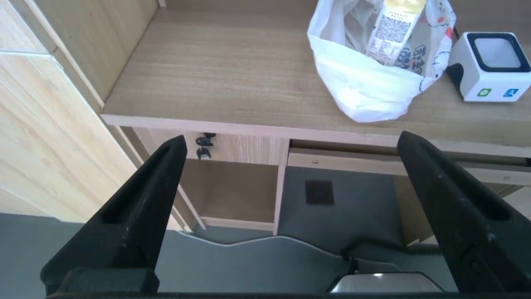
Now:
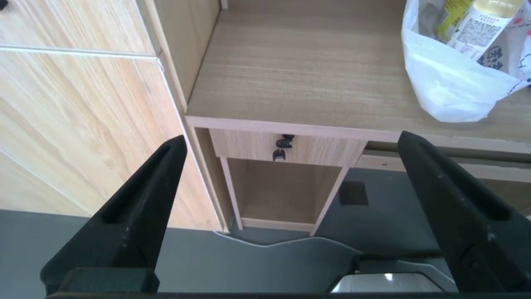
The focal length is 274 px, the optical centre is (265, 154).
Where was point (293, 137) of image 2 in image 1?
[214, 135]
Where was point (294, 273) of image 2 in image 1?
[255, 272]
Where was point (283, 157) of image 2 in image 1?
[208, 155]
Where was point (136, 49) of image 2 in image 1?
[27, 46]
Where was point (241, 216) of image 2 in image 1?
[201, 215]
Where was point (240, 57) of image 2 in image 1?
[167, 55]
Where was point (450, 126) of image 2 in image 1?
[366, 123]
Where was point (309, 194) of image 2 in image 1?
[270, 193]
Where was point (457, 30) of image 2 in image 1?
[374, 26]
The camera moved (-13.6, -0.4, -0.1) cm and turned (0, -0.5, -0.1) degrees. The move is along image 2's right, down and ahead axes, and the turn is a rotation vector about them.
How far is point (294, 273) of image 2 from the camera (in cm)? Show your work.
Match in image 1: (255, 272)
Lens distortion: small
With the camera's turn undone = (255, 272) rotated by (0, 0.5, 0.1) degrees = (257, 272)
Parallax in x = 257 − 294 = -37 px
Pixels from centre = 257 − 265 = -8 px
Depth = (focal length × move right − pixels from centre × move ahead) ÷ parallax = (274 × (-13.6) − (-8) × (-0.1)) ÷ (-37) = (-3726.4 − 0.8) ÷ (-37) = -3727.2 ÷ (-37) = 100.7 cm
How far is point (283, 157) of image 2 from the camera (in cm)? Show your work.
Match in image 1: (208, 155)
Lens distortion: small
With the camera's turn undone = (208, 155) rotated by (0, 0.5, 0.1) degrees = (210, 155)
Parallax in x = 210 − 283 = -73 px
Pixels from centre = 210 − 265 = -55 px
Depth = (focal length × move right − pixels from centre × move ahead) ÷ parallax = (274 × (-13.6) − (-55) × (-0.1)) ÷ (-73) = (-3726.4 − 5.5) ÷ (-73) = -3731.9 ÷ (-73) = 51.1 cm
